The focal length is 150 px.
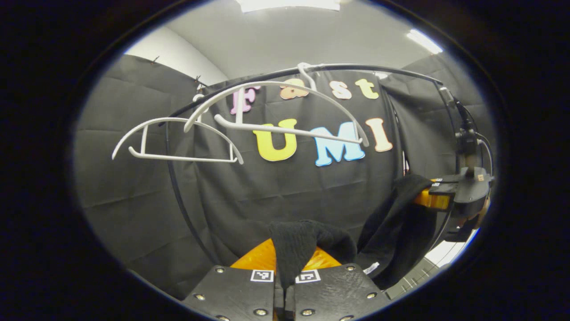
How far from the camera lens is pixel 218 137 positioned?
3.237 ft

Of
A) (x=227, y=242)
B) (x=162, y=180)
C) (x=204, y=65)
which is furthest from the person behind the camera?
(x=204, y=65)

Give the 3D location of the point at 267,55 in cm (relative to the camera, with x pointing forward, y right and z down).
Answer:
(179.3, -29.6, -212.3)

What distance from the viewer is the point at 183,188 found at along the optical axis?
77.3 cm

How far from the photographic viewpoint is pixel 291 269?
0.233ft

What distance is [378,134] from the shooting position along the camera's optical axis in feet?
2.834

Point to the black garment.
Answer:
(396, 227)

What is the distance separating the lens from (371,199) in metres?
0.813

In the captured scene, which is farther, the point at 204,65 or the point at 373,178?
the point at 204,65

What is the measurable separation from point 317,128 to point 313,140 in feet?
0.361

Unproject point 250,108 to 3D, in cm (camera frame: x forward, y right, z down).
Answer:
(104.0, -26.7, -49.3)

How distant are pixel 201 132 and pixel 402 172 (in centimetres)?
155.7

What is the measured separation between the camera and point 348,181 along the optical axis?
0.878 metres

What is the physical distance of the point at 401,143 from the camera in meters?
0.798

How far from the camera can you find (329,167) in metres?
0.919

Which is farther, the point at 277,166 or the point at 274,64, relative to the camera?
the point at 274,64

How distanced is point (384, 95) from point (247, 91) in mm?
1179

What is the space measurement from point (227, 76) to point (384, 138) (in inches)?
114.26
